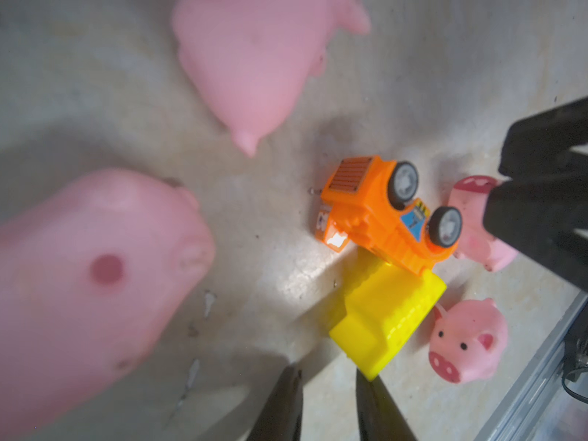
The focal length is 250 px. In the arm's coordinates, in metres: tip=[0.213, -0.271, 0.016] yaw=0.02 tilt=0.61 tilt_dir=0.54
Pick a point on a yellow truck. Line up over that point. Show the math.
Yellow truck: at (384, 320)
Spot straight below the gripper: (315, 364)
Gap right in the image ≈ 0.010 m
Gap up in the image ≈ 0.027 m
Image right, in the arm's axes = (cos(yaw), sin(yaw)) = (cos(0.02), sin(0.02)) = (1.000, 0.020)
Image up, in the arm's axes = (-sin(yaw), cos(yaw)) = (-0.020, 1.000)
Move = gap right × image right + gap up × image up = 0.010 × (1.000, 0.020) + 0.027 × (-0.020, 1.000) = (0.009, 0.027) m
Target = tip + move = (0.213, -0.271) + (0.009, 0.027) = (0.222, -0.244) m
Distance to move = √(0.009² + 0.027²) = 0.028 m
Already lined up (within 0.02 m)? 0.028 ≥ 0.02, so no
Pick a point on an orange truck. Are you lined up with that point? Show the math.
Orange truck: at (380, 214)
Spot straight below the gripper: (315, 364)
Gap right in the image ≈ 0.004 m
Gap up in the image ≈ 0.059 m
Image right, in the arm's axes = (cos(yaw), sin(yaw)) = (cos(0.02), sin(0.02)) = (1.000, 0.020)
Image up, in the arm's axes = (-sin(yaw), cos(yaw)) = (-0.020, 1.000)
Move = gap right × image right + gap up × image up = 0.004 × (1.000, 0.020) + 0.059 × (-0.020, 1.000) = (0.003, 0.059) m
Target = tip + move = (0.213, -0.271) + (0.003, 0.059) = (0.216, -0.212) m
Distance to move = √(0.003² + 0.059²) = 0.059 m
Lined up (within 0.02 m)? 0.059 ≥ 0.02, so no
